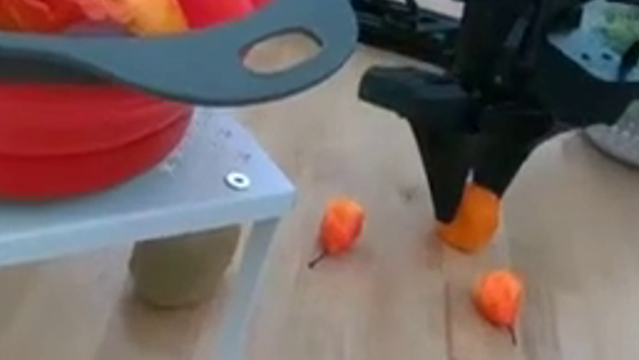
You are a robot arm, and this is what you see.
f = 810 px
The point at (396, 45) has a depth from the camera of 766 millimetres.
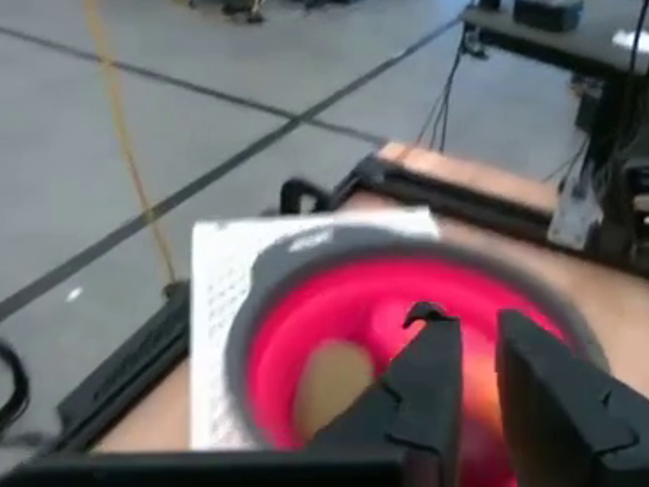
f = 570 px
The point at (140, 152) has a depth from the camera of 2667 millimetres.
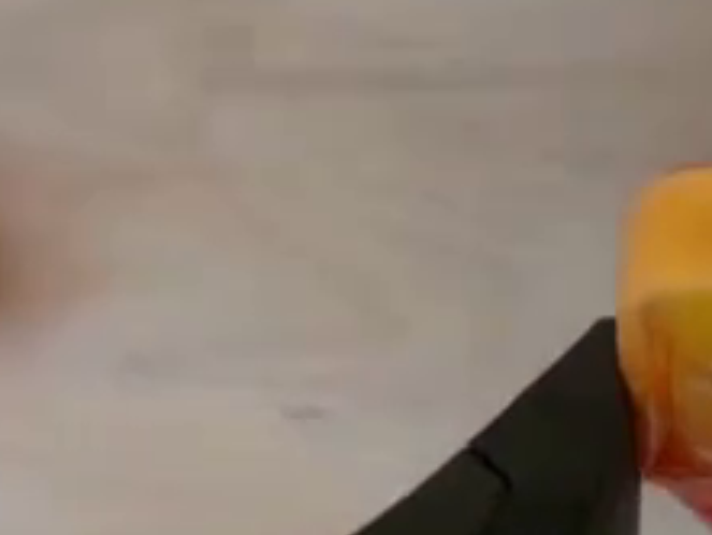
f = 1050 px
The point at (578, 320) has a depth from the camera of 128 millimetres.
